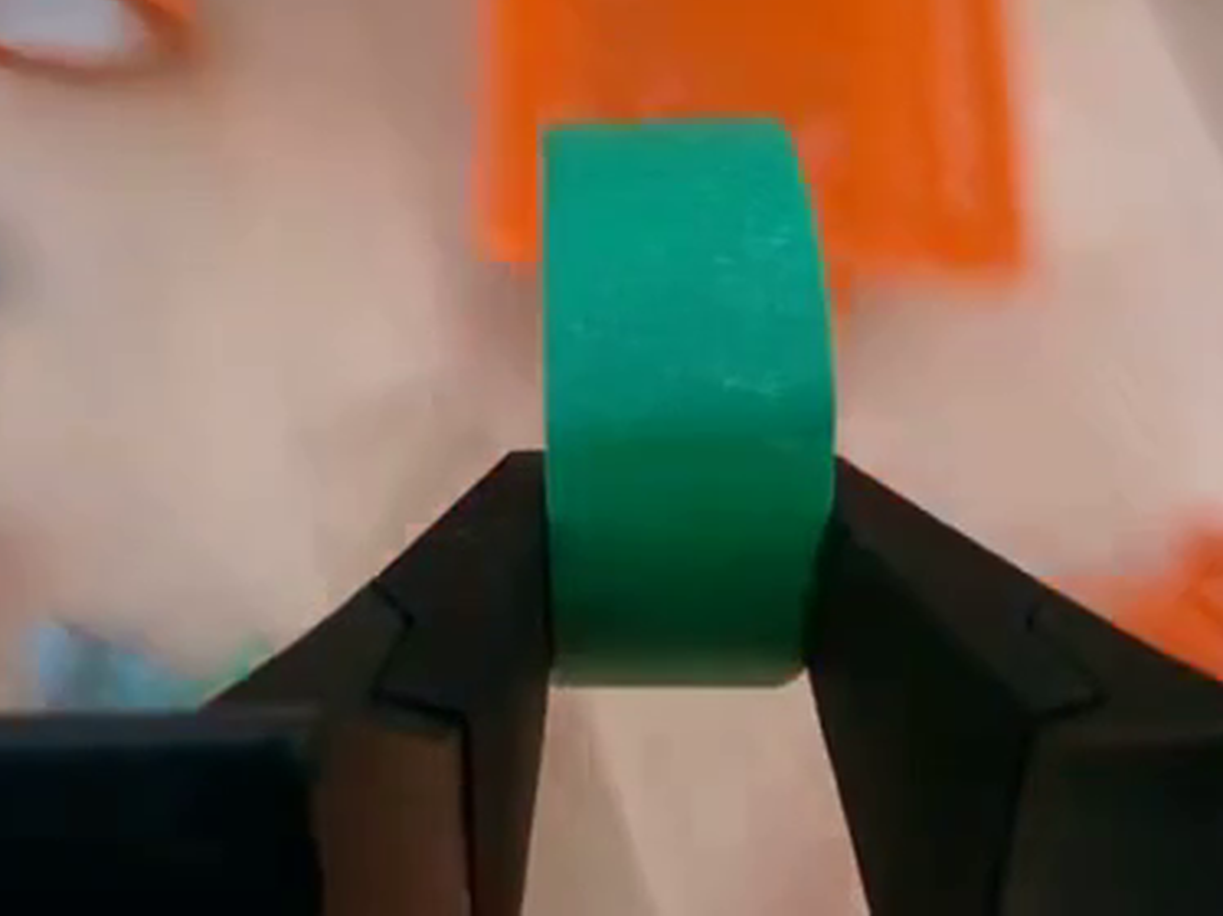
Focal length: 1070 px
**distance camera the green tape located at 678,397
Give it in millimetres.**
Roughly 90 millimetres.

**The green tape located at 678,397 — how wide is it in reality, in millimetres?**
Approximately 25 millimetres.

